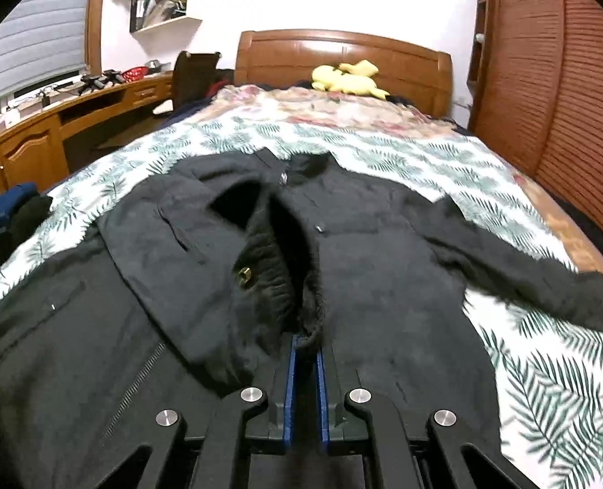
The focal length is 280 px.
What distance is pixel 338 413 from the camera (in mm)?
66

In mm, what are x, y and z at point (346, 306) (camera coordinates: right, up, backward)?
(40, -55, -241)

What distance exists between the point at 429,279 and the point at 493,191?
423 mm

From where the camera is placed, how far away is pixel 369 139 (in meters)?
0.766

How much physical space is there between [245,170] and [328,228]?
0.703 feet

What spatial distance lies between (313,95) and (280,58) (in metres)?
0.443

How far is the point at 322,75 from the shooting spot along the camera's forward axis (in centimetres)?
132.7

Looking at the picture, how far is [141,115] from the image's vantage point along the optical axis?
1.325 metres

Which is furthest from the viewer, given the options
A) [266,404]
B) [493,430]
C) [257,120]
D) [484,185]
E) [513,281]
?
[257,120]

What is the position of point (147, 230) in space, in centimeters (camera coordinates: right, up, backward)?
(-19.5, 2.2, -31.6)

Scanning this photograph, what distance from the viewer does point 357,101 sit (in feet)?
4.127

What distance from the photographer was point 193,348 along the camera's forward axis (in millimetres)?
175

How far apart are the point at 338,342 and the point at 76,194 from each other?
23.22 inches

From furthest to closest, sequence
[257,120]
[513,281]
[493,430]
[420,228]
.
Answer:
[257,120], [420,228], [513,281], [493,430]

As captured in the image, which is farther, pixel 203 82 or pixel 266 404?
pixel 203 82

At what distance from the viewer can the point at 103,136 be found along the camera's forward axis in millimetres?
1109

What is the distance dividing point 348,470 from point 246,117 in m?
1.056

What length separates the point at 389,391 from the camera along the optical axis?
0.549 ft

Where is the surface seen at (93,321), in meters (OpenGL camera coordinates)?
(-0.194, -0.065, -0.198)

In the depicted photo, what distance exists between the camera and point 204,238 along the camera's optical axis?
306 mm

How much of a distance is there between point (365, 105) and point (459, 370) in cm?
133.3

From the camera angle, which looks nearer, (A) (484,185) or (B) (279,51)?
(A) (484,185)
